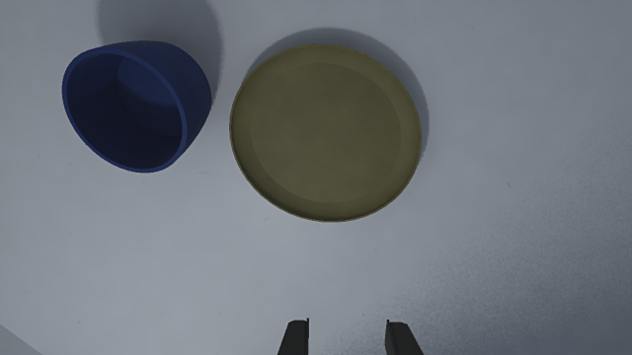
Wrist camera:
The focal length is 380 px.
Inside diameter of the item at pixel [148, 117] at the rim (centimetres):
8.3
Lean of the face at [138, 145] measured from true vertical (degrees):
6
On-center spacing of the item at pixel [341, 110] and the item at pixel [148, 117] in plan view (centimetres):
13.3
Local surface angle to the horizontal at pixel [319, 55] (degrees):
22
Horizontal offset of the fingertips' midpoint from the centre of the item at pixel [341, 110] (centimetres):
4.4
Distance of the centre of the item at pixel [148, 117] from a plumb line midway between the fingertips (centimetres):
16.5
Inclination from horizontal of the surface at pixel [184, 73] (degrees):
85
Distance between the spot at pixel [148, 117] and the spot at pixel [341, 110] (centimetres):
15.9
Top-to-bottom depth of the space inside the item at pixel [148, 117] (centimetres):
4.9
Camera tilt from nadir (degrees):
32
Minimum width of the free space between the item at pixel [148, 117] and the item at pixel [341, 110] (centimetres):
1.7
